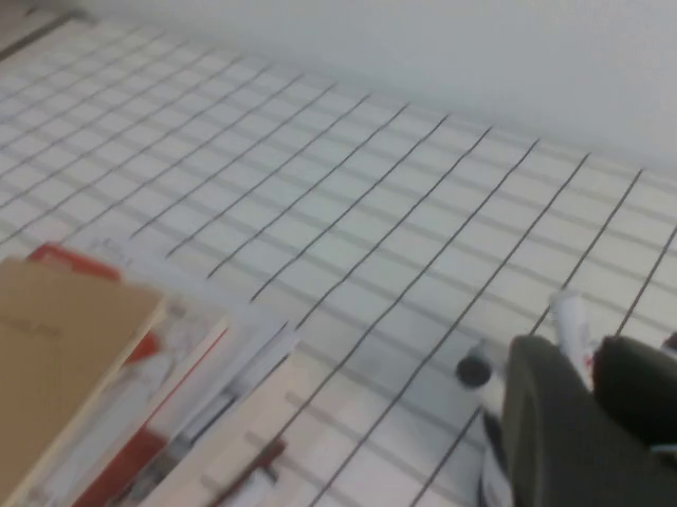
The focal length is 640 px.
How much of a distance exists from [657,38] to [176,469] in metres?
0.47

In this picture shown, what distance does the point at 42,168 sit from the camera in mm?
706

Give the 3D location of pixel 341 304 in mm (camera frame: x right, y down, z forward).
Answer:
(9, 36, 513)

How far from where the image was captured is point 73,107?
0.81 meters

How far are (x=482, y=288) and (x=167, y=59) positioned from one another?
1.957 ft

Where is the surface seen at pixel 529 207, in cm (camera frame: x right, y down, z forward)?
(18.1, -4.8, 58.1)

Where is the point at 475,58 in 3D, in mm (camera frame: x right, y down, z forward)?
(138, -193, 613)

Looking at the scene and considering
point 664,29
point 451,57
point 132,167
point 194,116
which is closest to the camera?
point 664,29

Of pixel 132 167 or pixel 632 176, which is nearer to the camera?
pixel 632 176

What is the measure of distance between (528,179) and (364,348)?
256 mm

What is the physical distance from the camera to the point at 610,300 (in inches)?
19.36

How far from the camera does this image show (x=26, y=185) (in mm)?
685

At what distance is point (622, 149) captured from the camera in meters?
0.58

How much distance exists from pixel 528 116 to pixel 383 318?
0.872ft

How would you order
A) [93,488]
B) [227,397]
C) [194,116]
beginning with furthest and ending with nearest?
[194,116]
[227,397]
[93,488]

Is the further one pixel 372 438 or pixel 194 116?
pixel 194 116

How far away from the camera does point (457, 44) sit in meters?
0.61

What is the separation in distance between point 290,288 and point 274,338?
0.09 m

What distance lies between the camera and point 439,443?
1.364ft

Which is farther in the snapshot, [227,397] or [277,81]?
[277,81]

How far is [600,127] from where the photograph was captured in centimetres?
58.0

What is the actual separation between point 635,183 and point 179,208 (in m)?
0.43

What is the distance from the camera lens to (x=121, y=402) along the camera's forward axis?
403mm
